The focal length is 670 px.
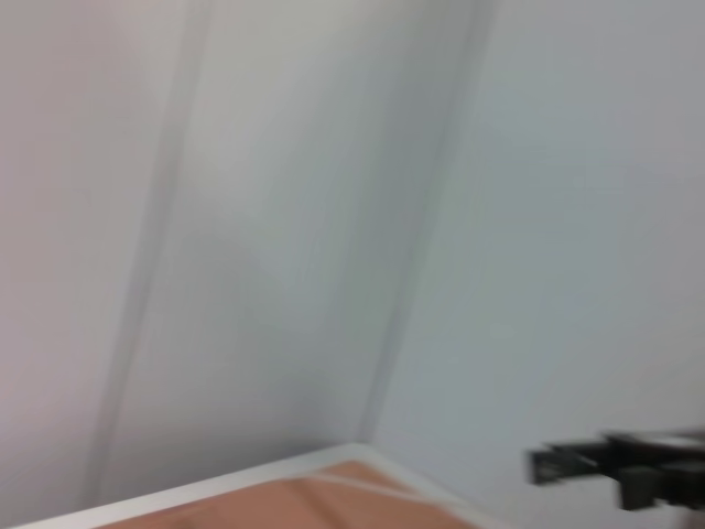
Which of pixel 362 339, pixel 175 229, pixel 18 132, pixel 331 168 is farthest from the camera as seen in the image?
pixel 362 339

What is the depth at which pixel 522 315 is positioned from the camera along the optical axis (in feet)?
2.825

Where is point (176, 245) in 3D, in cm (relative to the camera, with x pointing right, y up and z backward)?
(-17.7, 2.3, -70.7)

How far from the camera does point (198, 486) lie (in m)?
0.727

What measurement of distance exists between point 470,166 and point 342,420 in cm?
39.9

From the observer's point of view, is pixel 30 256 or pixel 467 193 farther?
pixel 467 193

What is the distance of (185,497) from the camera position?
686mm

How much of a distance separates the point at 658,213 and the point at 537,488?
366 mm

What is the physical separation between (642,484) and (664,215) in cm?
43.8

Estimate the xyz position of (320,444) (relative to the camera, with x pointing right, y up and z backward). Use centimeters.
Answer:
(-3.6, -25.0, -94.8)

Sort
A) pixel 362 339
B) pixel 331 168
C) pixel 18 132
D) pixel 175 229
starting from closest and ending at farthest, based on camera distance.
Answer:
pixel 18 132, pixel 175 229, pixel 331 168, pixel 362 339

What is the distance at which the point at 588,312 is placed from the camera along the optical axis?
81.3 centimetres

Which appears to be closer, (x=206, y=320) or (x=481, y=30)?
(x=206, y=320)

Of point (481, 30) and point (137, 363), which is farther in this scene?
point (481, 30)

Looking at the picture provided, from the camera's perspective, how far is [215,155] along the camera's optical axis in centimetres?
70.4

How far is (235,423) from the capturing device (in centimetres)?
83.3

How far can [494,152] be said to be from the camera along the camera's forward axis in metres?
0.886

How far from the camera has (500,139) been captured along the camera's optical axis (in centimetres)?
88.1

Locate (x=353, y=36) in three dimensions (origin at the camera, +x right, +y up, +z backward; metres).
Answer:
(0.009, 0.266, -0.776)

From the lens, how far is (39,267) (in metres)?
0.624

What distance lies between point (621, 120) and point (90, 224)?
601mm

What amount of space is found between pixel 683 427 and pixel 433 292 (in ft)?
1.125

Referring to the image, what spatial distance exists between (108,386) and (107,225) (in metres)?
0.175
